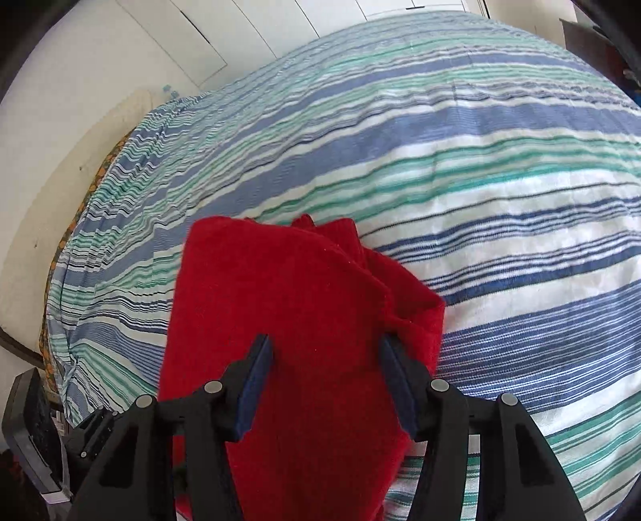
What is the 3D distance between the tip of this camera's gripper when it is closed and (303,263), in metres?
0.046

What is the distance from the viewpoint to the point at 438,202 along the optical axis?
5.54 inches

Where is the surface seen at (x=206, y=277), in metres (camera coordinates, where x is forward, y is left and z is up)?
(0.171, 0.087, -0.002)

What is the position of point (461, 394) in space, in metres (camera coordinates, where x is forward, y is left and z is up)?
(0.065, -0.046, -0.040)

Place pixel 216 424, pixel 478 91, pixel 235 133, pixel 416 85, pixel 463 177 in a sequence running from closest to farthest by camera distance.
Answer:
pixel 216 424 < pixel 463 177 < pixel 478 91 < pixel 416 85 < pixel 235 133

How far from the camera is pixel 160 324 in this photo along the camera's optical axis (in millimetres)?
243

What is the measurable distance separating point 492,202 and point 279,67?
100.4 centimetres

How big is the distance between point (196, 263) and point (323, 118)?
0.222m

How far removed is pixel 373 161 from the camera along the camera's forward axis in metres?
0.184

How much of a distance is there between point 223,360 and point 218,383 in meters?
0.066

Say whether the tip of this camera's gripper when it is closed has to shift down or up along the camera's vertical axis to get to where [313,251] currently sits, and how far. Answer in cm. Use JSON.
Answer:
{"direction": "up", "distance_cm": 5.0}

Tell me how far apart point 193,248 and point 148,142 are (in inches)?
40.62

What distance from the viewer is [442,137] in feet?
0.533

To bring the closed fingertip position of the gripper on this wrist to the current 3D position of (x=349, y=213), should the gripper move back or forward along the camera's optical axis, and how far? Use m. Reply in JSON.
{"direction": "forward", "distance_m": 0.044}

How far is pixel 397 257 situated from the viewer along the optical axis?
13.9 cm

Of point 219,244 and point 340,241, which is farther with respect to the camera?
point 219,244

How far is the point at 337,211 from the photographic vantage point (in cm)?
18.0

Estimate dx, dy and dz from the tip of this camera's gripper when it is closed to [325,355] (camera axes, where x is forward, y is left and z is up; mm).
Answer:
(-15, 0, -2)

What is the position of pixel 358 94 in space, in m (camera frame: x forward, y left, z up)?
(0.259, -0.047, 0.239)

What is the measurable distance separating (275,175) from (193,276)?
0.449ft

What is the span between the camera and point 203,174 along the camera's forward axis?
1.264 ft

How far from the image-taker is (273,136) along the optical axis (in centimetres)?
30.2

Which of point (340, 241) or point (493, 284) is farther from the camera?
point (340, 241)

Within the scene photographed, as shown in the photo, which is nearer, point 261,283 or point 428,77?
point 261,283

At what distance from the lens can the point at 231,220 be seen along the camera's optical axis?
0.187m

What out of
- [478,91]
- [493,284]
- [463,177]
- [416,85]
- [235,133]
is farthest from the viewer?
[235,133]
